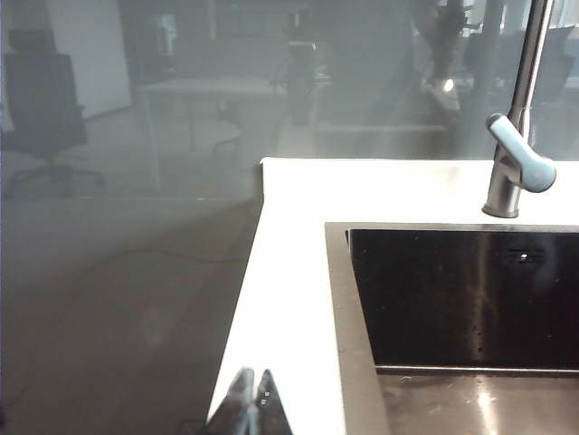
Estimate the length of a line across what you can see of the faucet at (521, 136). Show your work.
Physical size ≈ 23.9 cm
Edges: (518, 215), (527, 24)
Apparent size = √((527 - 518)² + (215 - 24)²) = 191 px
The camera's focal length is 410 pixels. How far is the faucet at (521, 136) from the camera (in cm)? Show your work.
Depth = focal length × physical size / apparent size = 410 × 23.9 / 191 = 51.3 cm
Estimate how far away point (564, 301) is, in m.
0.523
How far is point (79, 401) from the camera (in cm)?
81.4
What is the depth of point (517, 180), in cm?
49.6
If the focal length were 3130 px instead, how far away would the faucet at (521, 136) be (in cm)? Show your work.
Depth = focal length × physical size / apparent size = 3130 × 23.9 / 191 = 391.7 cm
